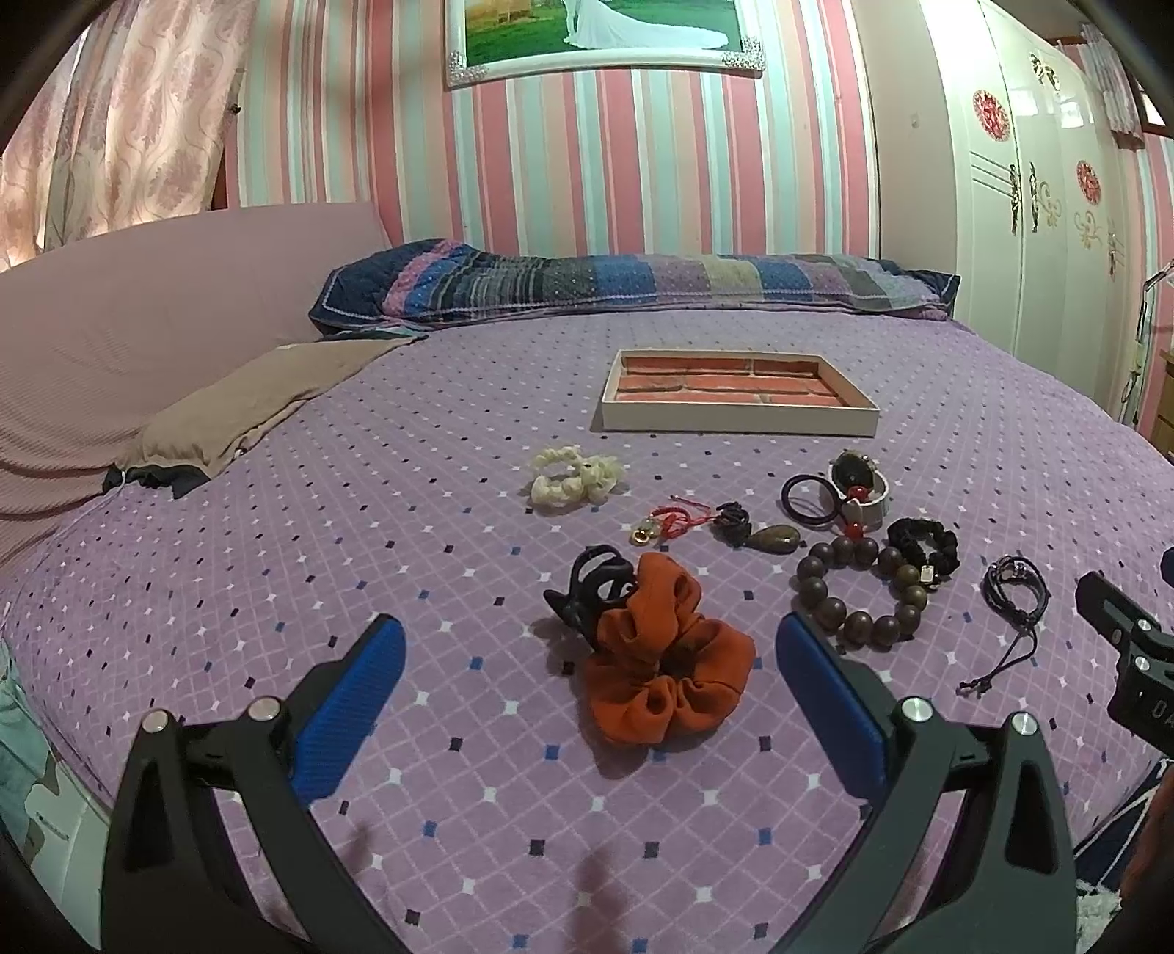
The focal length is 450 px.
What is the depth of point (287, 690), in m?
0.209
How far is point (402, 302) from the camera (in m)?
1.259
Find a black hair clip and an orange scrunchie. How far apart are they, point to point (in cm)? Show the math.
Black hair clip: at (580, 607), depth ~ 22.6 cm
Orange scrunchie: at (670, 671), depth ~ 21.1 cm
Difference across the image ~ 5.4 cm
Depth difference = 22.6 - 21.1 = 1.5 cm
Total distance = sqrt(difference across the image**2 + depth difference**2) = sqrt(5.4**2 + 1.5**2) = 5.6 cm
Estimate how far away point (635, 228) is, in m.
1.657
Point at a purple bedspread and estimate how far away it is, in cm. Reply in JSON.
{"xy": [491, 826], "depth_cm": 15.9}
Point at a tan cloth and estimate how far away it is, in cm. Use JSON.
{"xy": [218, 422], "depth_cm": 59.0}
